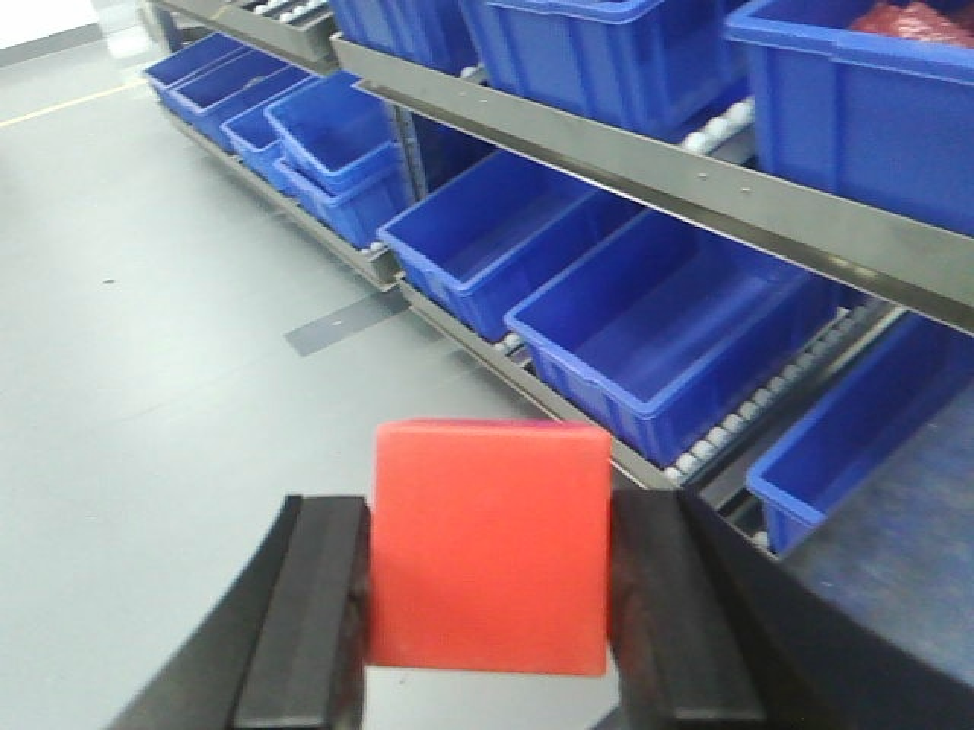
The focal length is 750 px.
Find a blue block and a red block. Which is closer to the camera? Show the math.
Blue block: at (667, 326), depth ≈ 134.7 cm
Red block: at (492, 513), depth ≈ 10.8 cm
Comparison: 10.8 < 134.7
Closer to the camera: red block
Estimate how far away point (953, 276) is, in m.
0.605
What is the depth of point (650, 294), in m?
1.412
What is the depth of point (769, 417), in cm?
112.7
